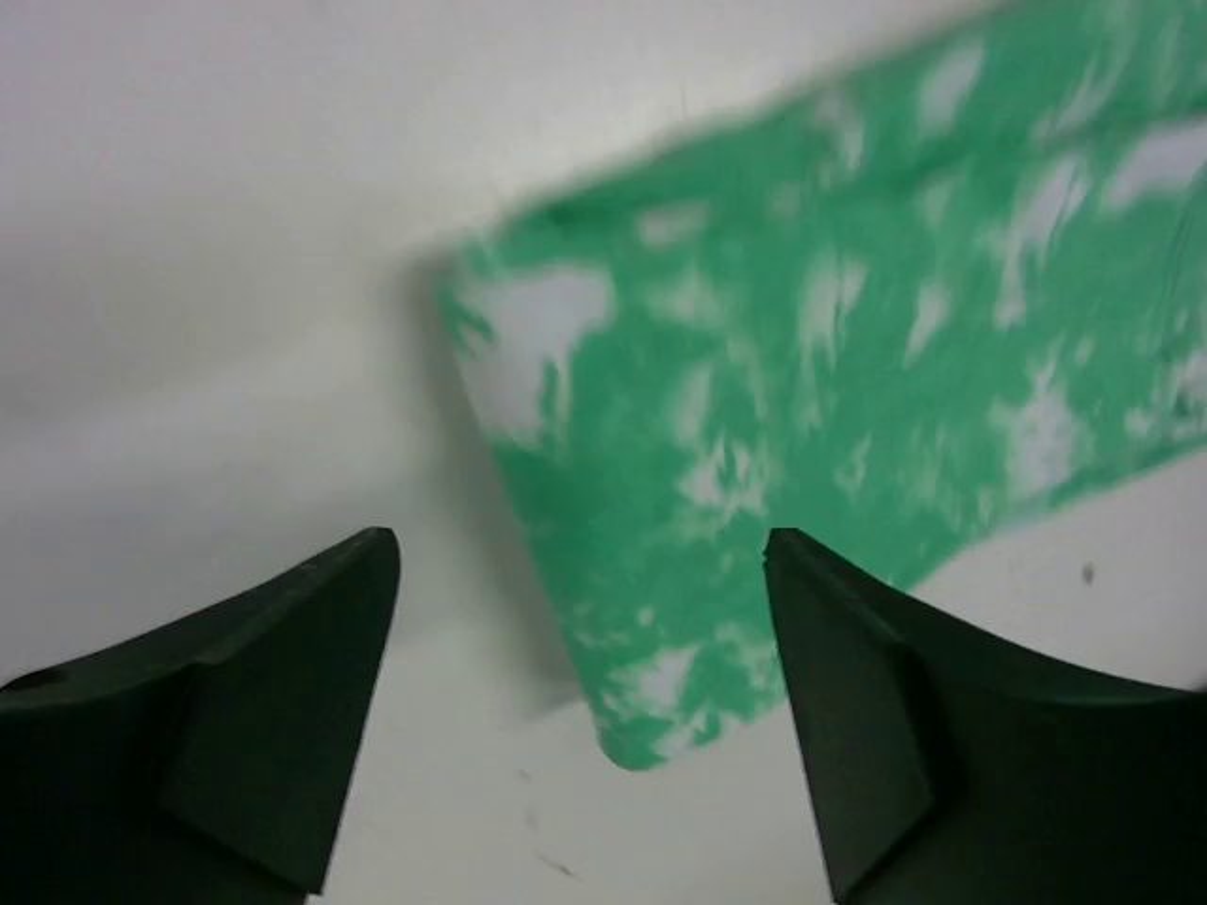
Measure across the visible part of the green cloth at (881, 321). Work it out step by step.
True size ≈ 19.7 cm
Edges: (787, 103), (975, 539)
Size in the image = sqrt((975 - 787)^2 + (539 - 103)^2) = 475 px
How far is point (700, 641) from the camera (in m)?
0.247
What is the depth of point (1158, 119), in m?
0.288
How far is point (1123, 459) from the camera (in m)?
0.347
